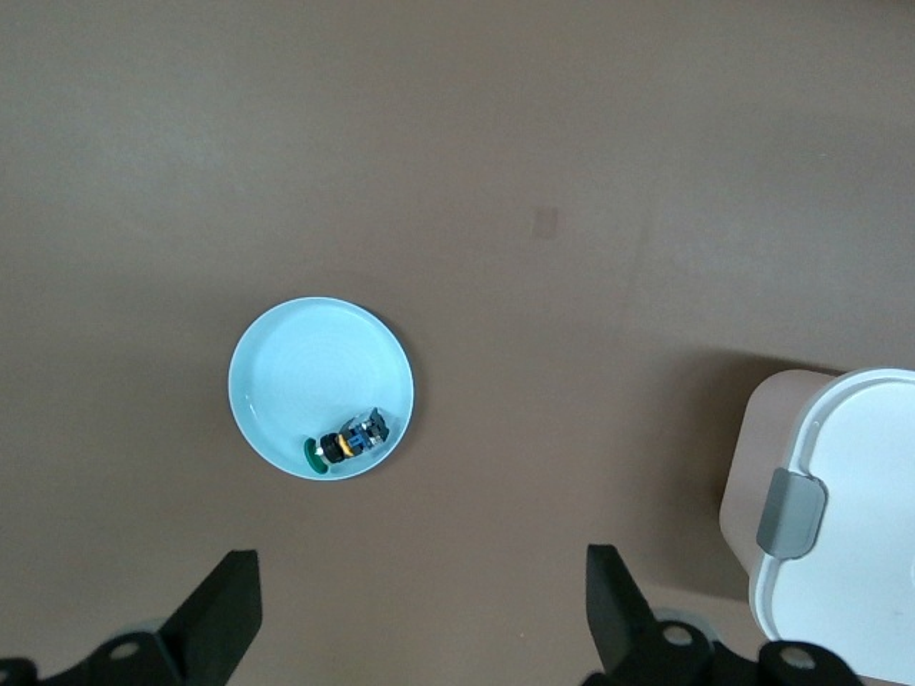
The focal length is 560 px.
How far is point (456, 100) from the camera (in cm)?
52.1
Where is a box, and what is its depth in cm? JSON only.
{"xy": [858, 530], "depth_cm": 40.1}
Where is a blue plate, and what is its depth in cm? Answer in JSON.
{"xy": [308, 359], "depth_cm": 56.1}
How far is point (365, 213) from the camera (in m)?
0.540
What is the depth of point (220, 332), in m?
0.563
